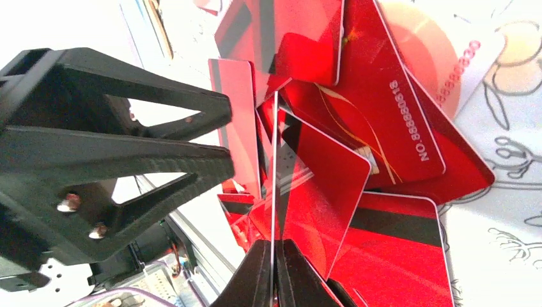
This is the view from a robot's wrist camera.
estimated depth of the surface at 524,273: 78 millimeters.
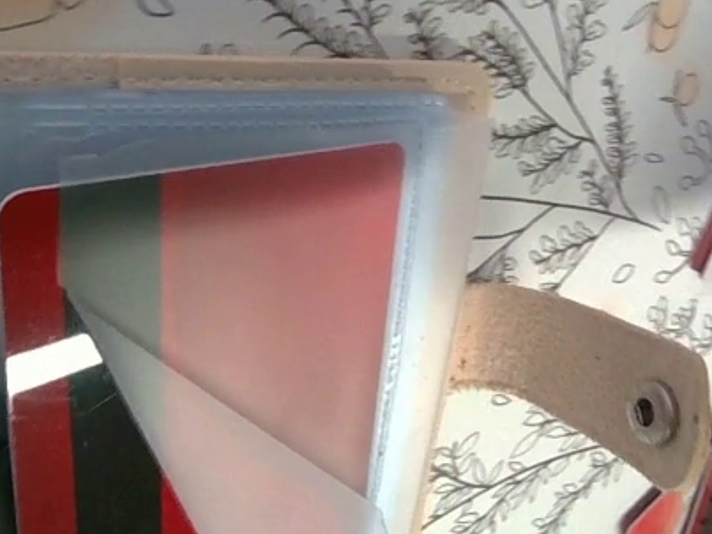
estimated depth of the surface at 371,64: 111 millimeters.
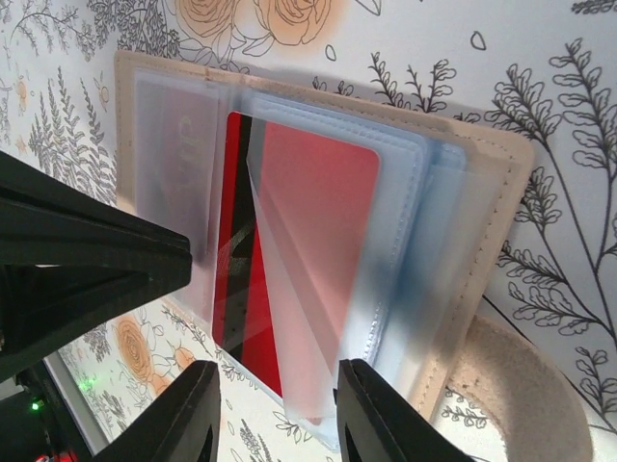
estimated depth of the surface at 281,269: 122 millimeters.
